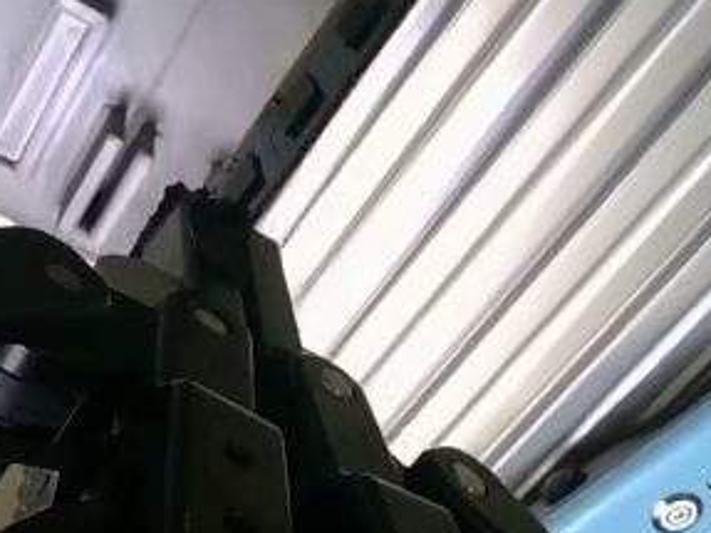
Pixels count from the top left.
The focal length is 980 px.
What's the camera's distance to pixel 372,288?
33.9 cm
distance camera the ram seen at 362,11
15.8 cm
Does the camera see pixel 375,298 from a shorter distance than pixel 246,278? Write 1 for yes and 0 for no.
0
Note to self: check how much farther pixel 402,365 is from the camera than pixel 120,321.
24.7 cm
